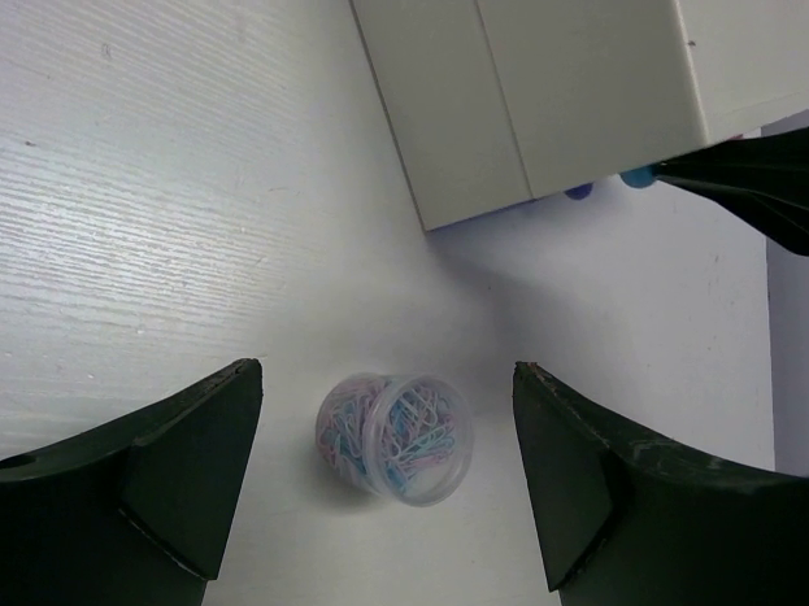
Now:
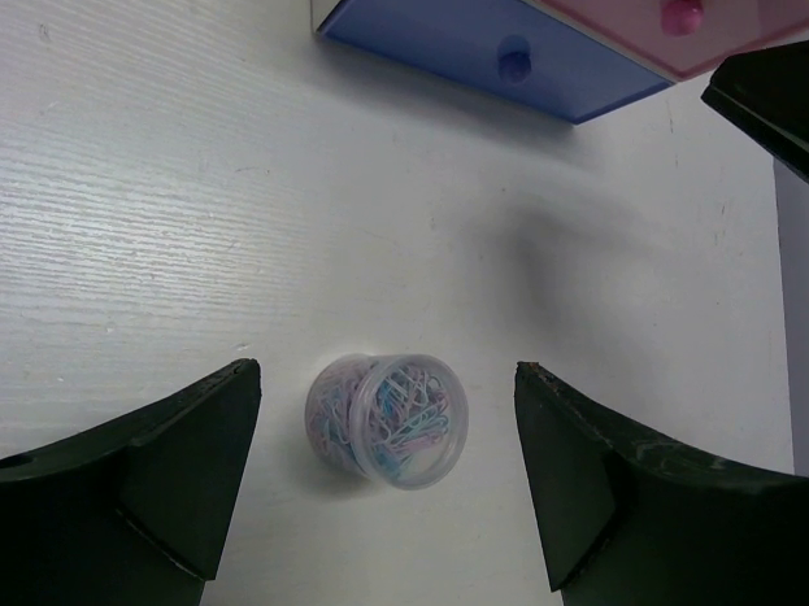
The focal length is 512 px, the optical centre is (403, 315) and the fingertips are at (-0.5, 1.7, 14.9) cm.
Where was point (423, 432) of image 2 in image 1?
[430, 452]
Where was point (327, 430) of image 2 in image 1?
[338, 443]
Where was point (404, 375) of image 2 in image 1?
[416, 395]
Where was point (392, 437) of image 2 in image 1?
[401, 454]
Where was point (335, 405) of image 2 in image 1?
[348, 420]
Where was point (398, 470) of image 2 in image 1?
[404, 486]
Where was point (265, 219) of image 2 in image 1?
[292, 238]
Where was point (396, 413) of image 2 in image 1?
[407, 431]
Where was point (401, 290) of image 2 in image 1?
[414, 314]
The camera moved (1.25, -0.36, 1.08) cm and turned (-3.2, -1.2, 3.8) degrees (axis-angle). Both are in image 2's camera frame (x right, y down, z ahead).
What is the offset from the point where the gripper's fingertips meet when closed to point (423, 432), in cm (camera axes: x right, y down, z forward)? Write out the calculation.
Same point in image 1: (430, 452)
Lens distortion: small
Without the rotation = (430, 452) rotated by (3.2, 1.2, -3.8) degrees = (448, 420)
Shift in x = 448 - 423 = 25 px
Pixels from centre = 448 - 403 = 45 px
Depth = (focal length * move right - pixels from centre * move ahead) / shift = (512 * 1.25 - 45 * 1.08) / 25 = (640 - 48.6) / 25 = 591.4 / 25 = 23.7 cm
Right of the camera = (x - centre x) * depth / focal length = (423 - 403) * 23.7 / 512 = 0.9 cm
Down from the camera = (y - centre y) * depth / focal length = (432 - 315) * 23.7 / 512 = 5.4 cm
From the fingertips = (right, down, depth) - fingertips = (0.9, 5.4, 23.7) - (-0.5, 1.7, 14.9) = (1.4, 3.7, 8.8) cm
If I closed now, would that point be between the fingertips? no
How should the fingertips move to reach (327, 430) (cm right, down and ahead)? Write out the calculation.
Same point in image 1: (338, 443)
Lens distortion: small
Without the rotation = (338, 443) rotated by (3.2, 1.2, -3.8) degrees = (357, 416)
Shift in x = 357 - 327 = 30 px
Pixels from centre = 357 - 403 = -46 px
Depth = (focal length * move right - pixels from centre * move ahead) / shift = (512 * 1.25 - (-46) * 1.08) / 30 = (640 - (-49.68)) / 30 = 689.68 / 30 = 23.0 cm
Right of the camera = (x - centre x) * depth / focal length = (327 - 403) * 23.0 / 512 = -3.4 cm
Down from the camera = (y - centre y) * depth / focal length = (430 - 315) * 23.0 / 512 = 5.2 cm
From the fingertips = (right, down, depth) - fingertips = (-3.4, 5.2, 23.0) - (-0.5, 1.7, 14.9) = (-2.9, 3.5, 8.1) cm
If I closed now, would that point be between the fingertips? no
